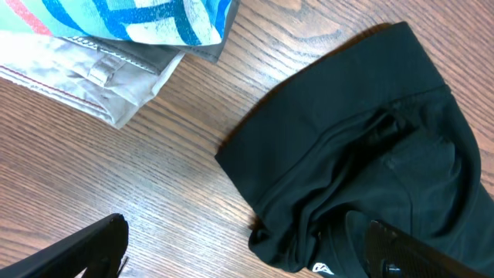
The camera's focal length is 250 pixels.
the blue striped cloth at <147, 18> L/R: left
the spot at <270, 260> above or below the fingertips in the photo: below
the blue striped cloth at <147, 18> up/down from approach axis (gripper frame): up by 72 millimeters
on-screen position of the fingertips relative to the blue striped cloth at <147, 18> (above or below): below
